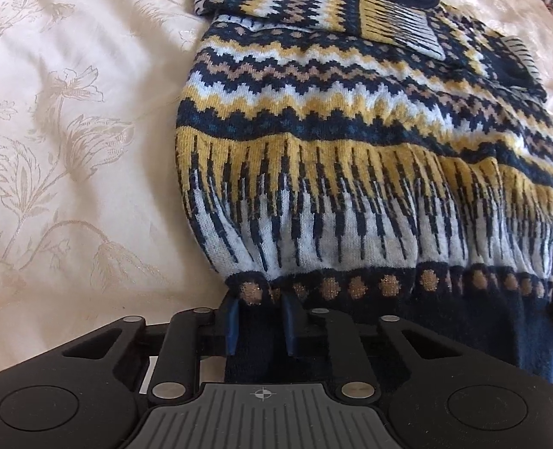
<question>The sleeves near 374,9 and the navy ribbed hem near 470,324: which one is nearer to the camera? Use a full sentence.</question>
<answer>Of the sleeves near 374,9 and the navy ribbed hem near 470,324, the shallower in depth is the navy ribbed hem.</answer>
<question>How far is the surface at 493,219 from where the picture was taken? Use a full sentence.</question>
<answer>The distance between the camera and the surface at 493,219 comes out to 6.9 inches.</answer>
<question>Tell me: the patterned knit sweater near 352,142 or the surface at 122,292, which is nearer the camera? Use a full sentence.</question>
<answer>Measured from the camera, the closer of the patterned knit sweater near 352,142 and the surface at 122,292 is the surface at 122,292.</answer>
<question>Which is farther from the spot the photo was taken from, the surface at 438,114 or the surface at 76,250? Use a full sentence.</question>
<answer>Out of the surface at 438,114 and the surface at 76,250, the one further from the camera is the surface at 438,114.</answer>
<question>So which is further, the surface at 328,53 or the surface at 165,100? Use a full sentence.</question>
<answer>Of the surface at 328,53 and the surface at 165,100, the one farther from the camera is the surface at 328,53.</answer>
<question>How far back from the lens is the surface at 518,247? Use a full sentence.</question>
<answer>In this image, the depth of the surface at 518,247 is roughly 7.4 inches.</answer>
